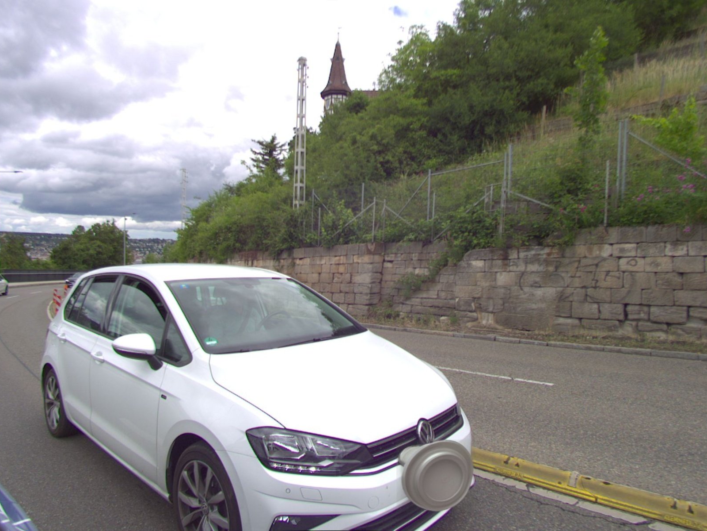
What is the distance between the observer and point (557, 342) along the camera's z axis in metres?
8.98

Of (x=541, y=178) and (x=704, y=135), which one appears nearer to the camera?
(x=704, y=135)

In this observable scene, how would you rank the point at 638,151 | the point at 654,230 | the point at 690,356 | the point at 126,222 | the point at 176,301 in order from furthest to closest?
the point at 126,222 > the point at 638,151 > the point at 654,230 > the point at 690,356 > the point at 176,301

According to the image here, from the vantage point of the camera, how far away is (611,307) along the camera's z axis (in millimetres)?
8853

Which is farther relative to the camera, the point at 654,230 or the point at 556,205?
the point at 556,205

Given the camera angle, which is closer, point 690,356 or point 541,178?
point 690,356

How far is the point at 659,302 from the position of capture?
8.37 meters

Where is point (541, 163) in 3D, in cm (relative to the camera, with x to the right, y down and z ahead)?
(543, -288, 1299)

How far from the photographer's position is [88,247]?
67103mm

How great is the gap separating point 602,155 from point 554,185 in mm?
2451

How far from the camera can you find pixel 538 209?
10630 millimetres

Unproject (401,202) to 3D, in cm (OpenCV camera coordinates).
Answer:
(173, -223, 1603)

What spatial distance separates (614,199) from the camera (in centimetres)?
891

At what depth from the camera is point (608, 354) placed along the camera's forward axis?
27.1 ft

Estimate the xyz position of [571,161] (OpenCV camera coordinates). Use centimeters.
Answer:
(494, -229, 1023)

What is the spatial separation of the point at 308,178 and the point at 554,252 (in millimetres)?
13347

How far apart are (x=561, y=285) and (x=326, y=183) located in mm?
11765

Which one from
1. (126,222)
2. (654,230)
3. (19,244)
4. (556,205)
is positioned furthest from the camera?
(126,222)

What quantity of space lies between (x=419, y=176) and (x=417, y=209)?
173 inches

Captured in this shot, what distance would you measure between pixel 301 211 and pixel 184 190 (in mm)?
21630

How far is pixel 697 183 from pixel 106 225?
80.1 metres

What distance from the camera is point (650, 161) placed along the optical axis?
35.0 ft

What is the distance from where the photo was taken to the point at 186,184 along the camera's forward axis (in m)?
33.6
